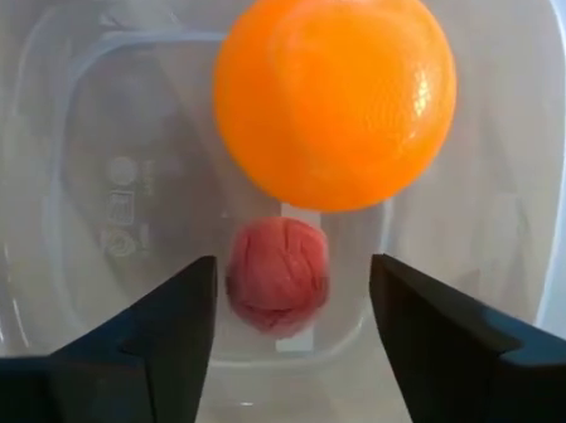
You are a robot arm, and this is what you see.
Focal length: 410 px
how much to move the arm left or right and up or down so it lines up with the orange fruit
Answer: About 4 mm to the right and 49 mm up.
